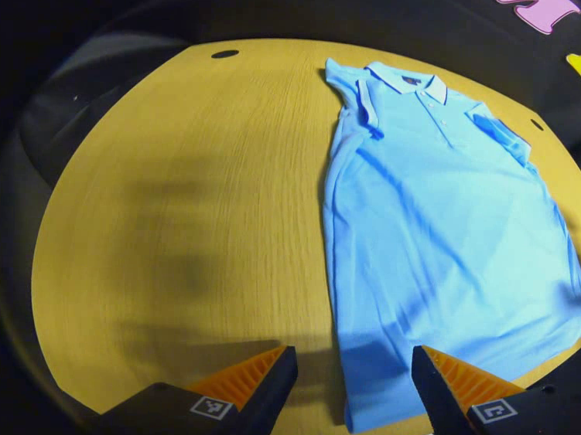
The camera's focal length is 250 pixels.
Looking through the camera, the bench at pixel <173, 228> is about 192mm away.
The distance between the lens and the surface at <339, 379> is 135mm.
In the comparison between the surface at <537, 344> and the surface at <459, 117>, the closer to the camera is the surface at <537, 344>.
